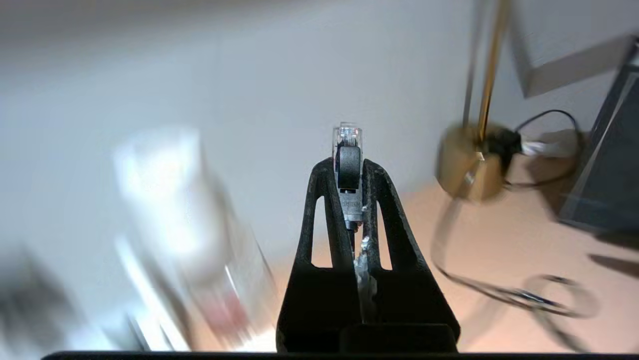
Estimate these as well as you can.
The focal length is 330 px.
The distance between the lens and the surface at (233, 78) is 14.2 in.
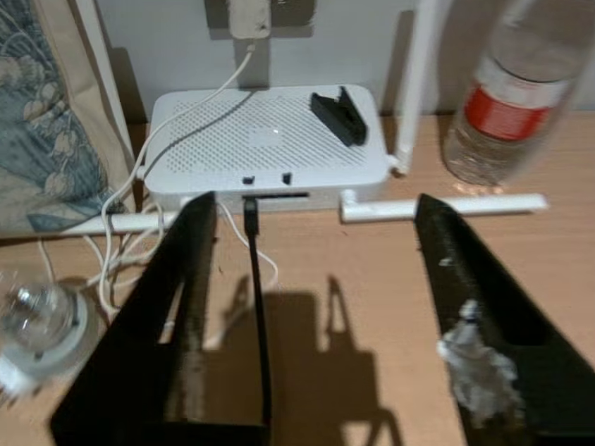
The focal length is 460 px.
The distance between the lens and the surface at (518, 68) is 12.5 in.
